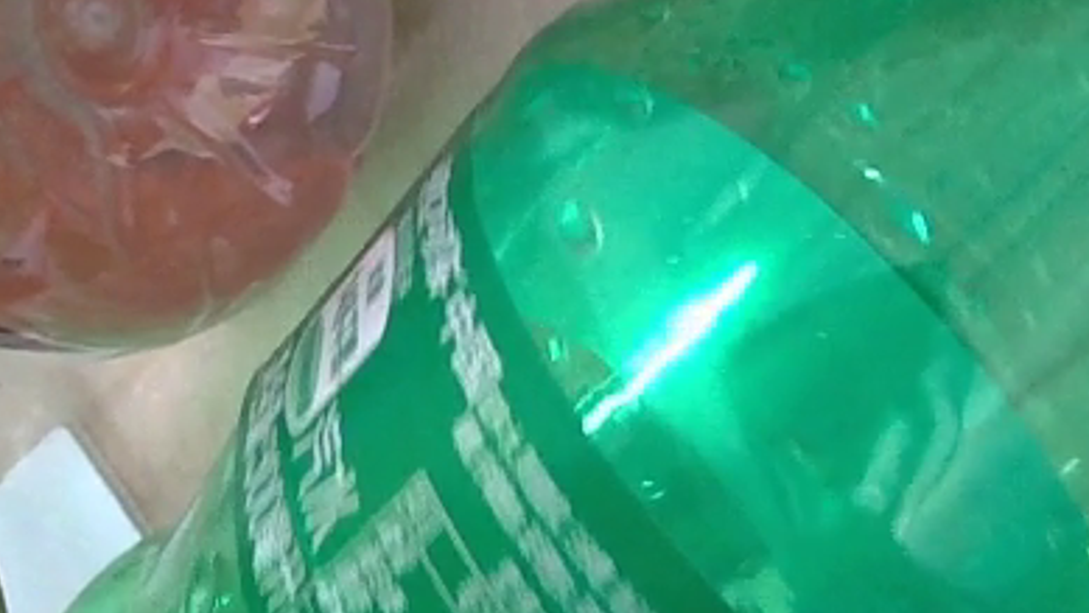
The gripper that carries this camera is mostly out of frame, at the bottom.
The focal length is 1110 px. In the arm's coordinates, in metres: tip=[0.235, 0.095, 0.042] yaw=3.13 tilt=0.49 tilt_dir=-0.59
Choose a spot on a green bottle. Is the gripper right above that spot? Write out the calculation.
Green bottle: pixel (782, 466)
Spot straight below the gripper: (555, 583)
Offset right in the picture ≈ 0.024 m
Offset up in the picture ≈ 0.025 m
Picture right, in the arm's axes = (cos(yaw), sin(yaw)) = (cos(3.13), sin(3.13)) = (-1.000, 0.012)
Picture up, in the arm's axes = (-sin(yaw), cos(yaw)) = (-0.012, -1.000)
Move = offset right × picture right + offset up × picture up = 0.024 × (-1.000, 0.012) + 0.025 × (-0.012, -1.000) = (-0.024, -0.025) m
Target = tip + move = (0.235, 0.095) + (-0.024, -0.025) = (0.211, 0.070) m
Length of the move = √((-0.024)² + (-0.025)²) = 0.035 m
Lined up (within 0.02 m)? 0.035 ≥ 0.02, so no
